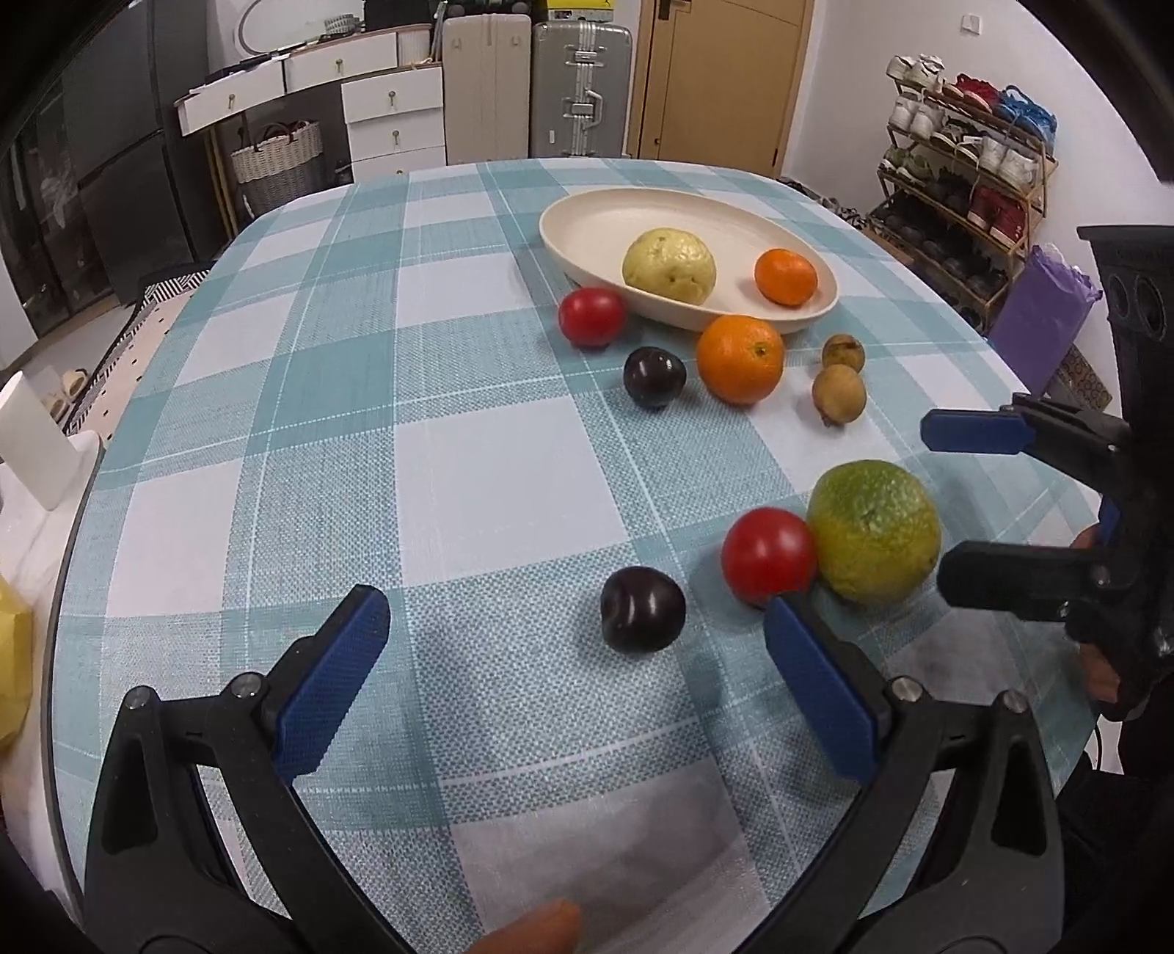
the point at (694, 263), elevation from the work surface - 1.7 in
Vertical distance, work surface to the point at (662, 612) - 0.8 in
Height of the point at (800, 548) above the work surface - 1.1 in
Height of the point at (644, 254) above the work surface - 1.7 in
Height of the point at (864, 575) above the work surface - 1.2 in
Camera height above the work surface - 5.3 in
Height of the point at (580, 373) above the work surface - 0.0 in
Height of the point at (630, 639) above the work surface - 0.7 in
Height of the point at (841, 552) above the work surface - 1.2 in
